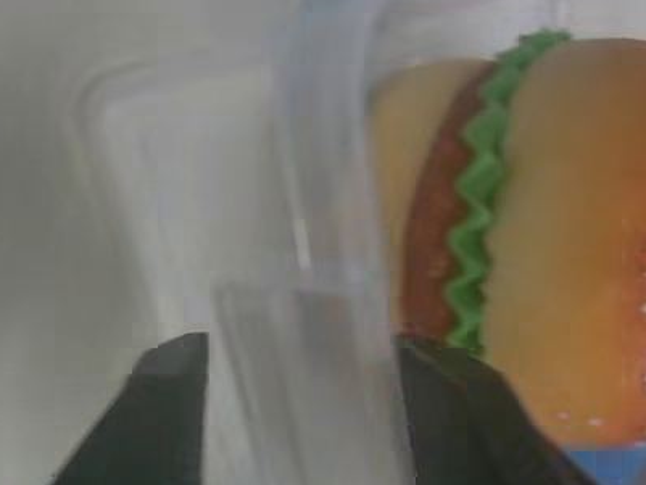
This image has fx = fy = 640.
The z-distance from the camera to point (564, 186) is 11.5 cm.
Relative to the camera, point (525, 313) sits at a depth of 11.5 cm.
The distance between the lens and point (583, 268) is 11.1 cm.
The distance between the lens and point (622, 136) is 11.3 cm.
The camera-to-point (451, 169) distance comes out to 12.5 cm.
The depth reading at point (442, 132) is 13.0 cm.
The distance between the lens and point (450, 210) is 12.3 cm.
